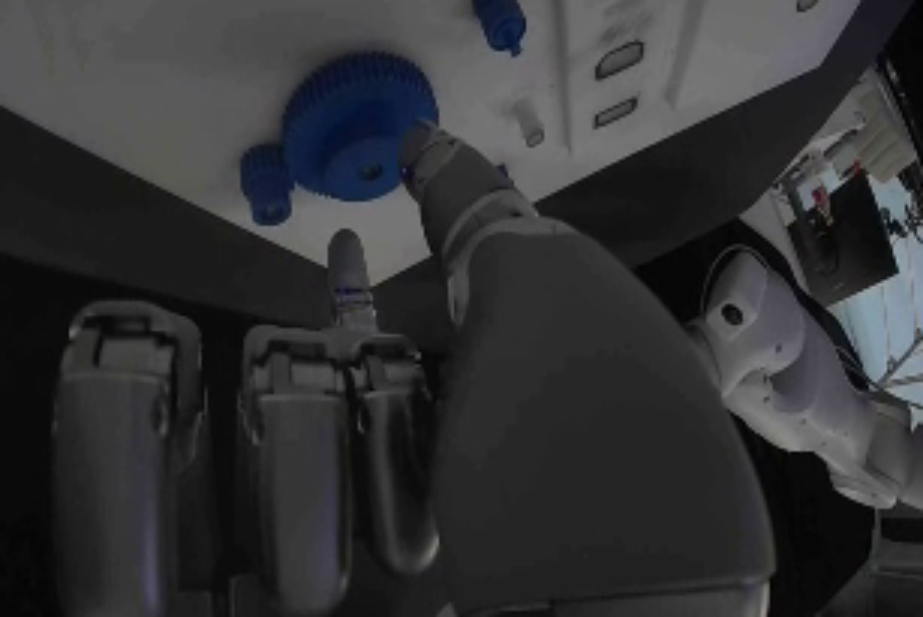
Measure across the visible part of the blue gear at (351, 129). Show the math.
Actual size ≈ 5.2 cm
Edge pixels: (314, 192), (394, 57)
Size in the image = √((394 - 314)² + (192 - 57)²) = 157 px
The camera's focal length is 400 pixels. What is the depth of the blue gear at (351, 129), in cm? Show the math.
Depth = focal length × actual size / size in the image = 400 × 5.2 / 157 = 13.2 cm
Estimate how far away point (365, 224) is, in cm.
23.3
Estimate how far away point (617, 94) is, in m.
0.179
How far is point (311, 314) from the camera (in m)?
0.336
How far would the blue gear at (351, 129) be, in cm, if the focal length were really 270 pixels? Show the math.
Depth = focal length × actual size / size in the image = 270 × 5.2 / 157 = 8.9 cm
